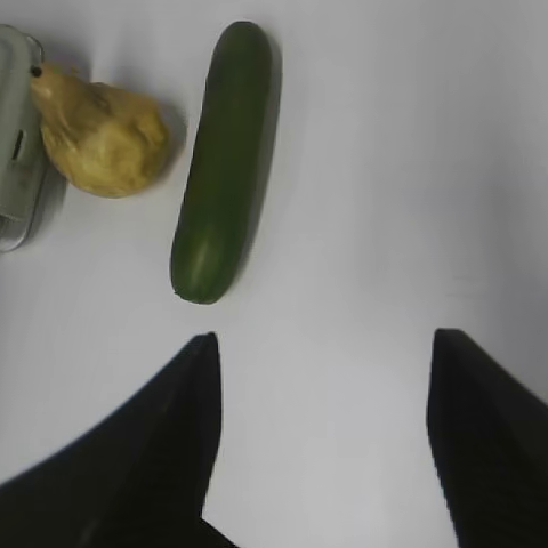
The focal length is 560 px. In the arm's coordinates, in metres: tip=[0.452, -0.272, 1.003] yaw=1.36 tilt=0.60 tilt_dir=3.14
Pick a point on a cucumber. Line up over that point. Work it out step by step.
Cucumber: pixel (222, 160)
Spot straight below the gripper: (369, 353)
Gap right in the image ≈ -0.081 m
Gap up in the image ≈ 0.112 m
Image right, in the arm's axes = (cos(yaw), sin(yaw)) = (cos(1.36), sin(1.36)) = (0.209, 0.978)
Image up, in the arm's axes = (-sin(yaw), cos(yaw)) = (-0.978, 0.209)
Move = gap right × image right + gap up × image up = -0.081 × (0.209, 0.978) + 0.112 × (-0.978, 0.209) = (-0.126, -0.056) m
New position = tip + move = (0.452, -0.272) + (-0.126, -0.056) = (0.326, -0.328) m
Distance to move = √((-0.126)² + (-0.056)²) = 0.138 m
Already lined up (within 0.02 m)? 0.138 ≥ 0.02, so no
